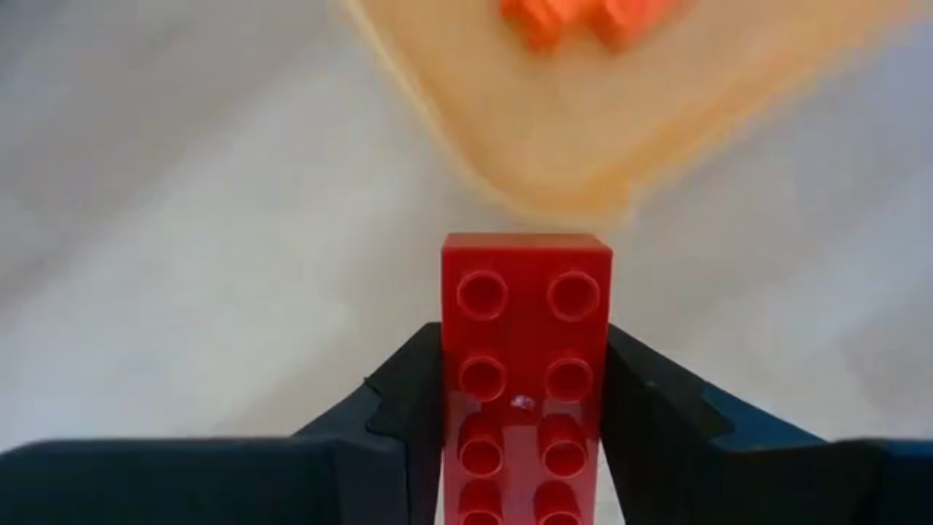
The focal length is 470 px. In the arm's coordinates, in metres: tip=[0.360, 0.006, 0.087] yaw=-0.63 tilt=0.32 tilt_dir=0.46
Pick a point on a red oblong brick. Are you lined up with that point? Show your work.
Red oblong brick: pixel (526, 315)
Spot straight below the gripper: (513, 349)
Error right in the image ≈ -0.004 m
Error up in the image ≈ 0.012 m
Image right, in the arm's axes = (cos(yaw), sin(yaw)) = (cos(-0.63), sin(-0.63)) = (0.808, -0.589)
Image up, in the arm's axes = (-sin(yaw), cos(yaw)) = (0.589, 0.808)
Move = error right * image right + error up * image up = -0.004 * (0.808, -0.589) + 0.012 * (0.589, 0.808) = (0.004, 0.012) m
Target = tip + move = (0.360, 0.006) + (0.004, 0.012) = (0.364, 0.018) m
Distance to move = sqrt(0.004^2 + 0.012^2) = 0.013 m
Lined up (within 0.02 m)? 0.013 < 0.02, so yes
